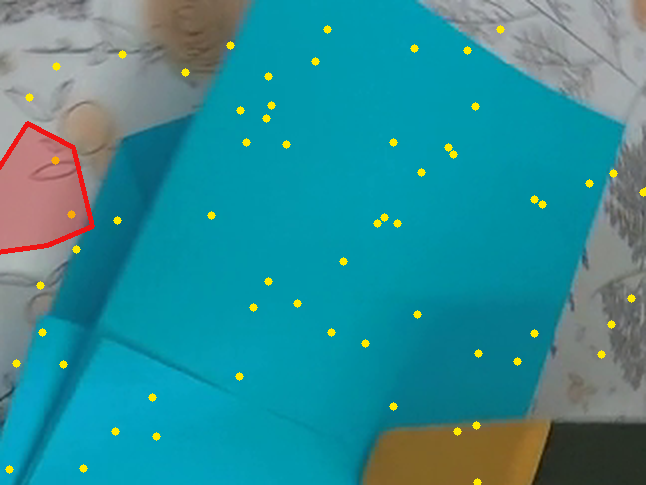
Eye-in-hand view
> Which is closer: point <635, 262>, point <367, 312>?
point <367, 312>
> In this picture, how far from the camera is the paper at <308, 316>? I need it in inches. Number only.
6.8
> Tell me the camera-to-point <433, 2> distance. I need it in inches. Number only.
10.1
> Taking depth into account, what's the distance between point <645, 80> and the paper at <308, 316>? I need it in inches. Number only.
8.8
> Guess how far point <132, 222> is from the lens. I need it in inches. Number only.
6.9
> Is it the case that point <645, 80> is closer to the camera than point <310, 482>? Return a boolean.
false
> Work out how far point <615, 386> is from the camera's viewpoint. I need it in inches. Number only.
12.1
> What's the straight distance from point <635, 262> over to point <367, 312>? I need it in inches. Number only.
7.2
